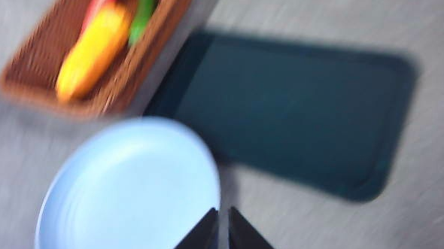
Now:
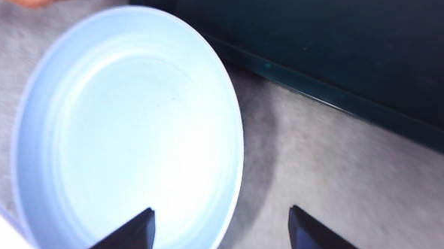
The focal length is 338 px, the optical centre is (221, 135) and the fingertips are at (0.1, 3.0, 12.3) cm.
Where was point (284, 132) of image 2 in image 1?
[242, 193]
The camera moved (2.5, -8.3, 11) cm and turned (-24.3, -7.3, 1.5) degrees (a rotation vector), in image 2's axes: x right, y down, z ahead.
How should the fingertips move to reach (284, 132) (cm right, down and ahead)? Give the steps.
In image 1: (242, 193)
Lens distortion: small
With the camera's turn undone = (242, 193) rotated by (24.3, 7.3, -1.5) degrees = (287, 46)
Shift in y = 46 - 132 = -86 px
Pixels from centre = 46 - 135 = -89 px
Depth = (focal length * move down - pixels from centre * move ahead) / shift = (338 * (-8.3) - (-89) * 11) / (-86) = (-2805.4 - (-979)) / (-86) = -1826.4 / (-86) = 21.2 cm
Right of the camera = (x - centre x) * depth / focal length = (284 - 221) * 21.2 / 338 = 4.0 cm
Down from the camera = (y - centre y) * depth / focal length = (132 - 135) * 21.2 / 338 = -0.2 cm
From the fingertips = (right, down, depth) - fingertips = (4.0, -0.2, 21.2) - (0.1, 3.0, 12.3) = (3.9, -3.2, 8.9) cm
Between the fingers? no
